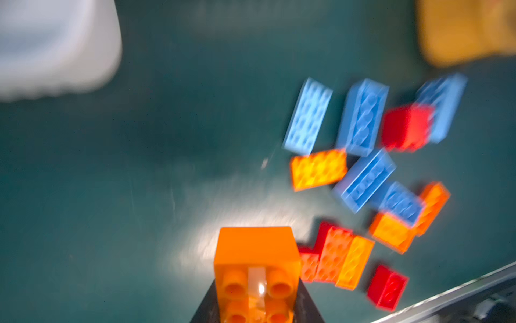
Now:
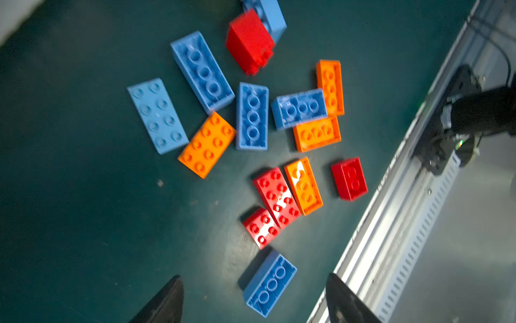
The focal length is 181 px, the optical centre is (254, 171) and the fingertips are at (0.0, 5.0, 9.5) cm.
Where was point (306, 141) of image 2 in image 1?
[380, 230]
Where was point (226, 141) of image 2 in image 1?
[332, 178]
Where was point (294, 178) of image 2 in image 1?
[351, 249]
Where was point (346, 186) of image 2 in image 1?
[382, 292]
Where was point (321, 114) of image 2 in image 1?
[409, 221]
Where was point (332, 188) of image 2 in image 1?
[366, 281]
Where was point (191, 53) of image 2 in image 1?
[371, 97]
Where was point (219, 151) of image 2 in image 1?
[322, 180]
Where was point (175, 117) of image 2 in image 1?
[317, 129]
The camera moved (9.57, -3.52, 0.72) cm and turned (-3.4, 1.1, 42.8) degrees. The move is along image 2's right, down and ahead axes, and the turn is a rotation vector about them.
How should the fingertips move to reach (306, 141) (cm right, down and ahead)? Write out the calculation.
Match in image 1: (380, 230)
Lens distortion: small
With the camera's turn undone = (380, 230) rotated by (3.4, -1.1, -42.8) degrees = (378, 121)
Shift in x = 378 - 306 = 72 px
Pixels from centre = 378 - 254 = 124 px
Depth = (focal length * move right - pixels from centre * move ahead) / shift = (181 * 9.57 - 124 * 0.72) / 72 = (1732.17 - 89.28) / 72 = 1642.89 / 72 = 22.8 cm
Right of the camera ~ 6.5 cm
Down from the camera ~ -3.5 cm
Offset = (right, down, depth) - fingertips = (6.5, -3.5, 22.8) - (0.0, 5.0, 9.5) = (6.5, -8.5, 13.3) cm
Between the fingers? no
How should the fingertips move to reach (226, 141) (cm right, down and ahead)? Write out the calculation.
Match in image 1: (332, 178)
Lens distortion: small
With the camera's turn undone = (332, 178) rotated by (3.4, -1.1, -42.8) degrees = (309, 115)
Shift in x = 309 - 226 = 83 px
Pixels from centre = 309 - 254 = 55 px
Depth = (focal length * move right - pixels from centre * move ahead) / shift = (181 * 9.57 - 55 * 0.72) / 83 = (1732.17 - 39.6) / 83 = 1692.57 / 83 = 20.4 cm
Right of the camera ~ -3.2 cm
Down from the camera ~ -3.1 cm
Offset = (right, down, depth) - fingertips = (-3.2, -3.1, 20.4) - (0.0, 5.0, 9.5) = (-3.2, -8.1, 10.9) cm
Between the fingers? no
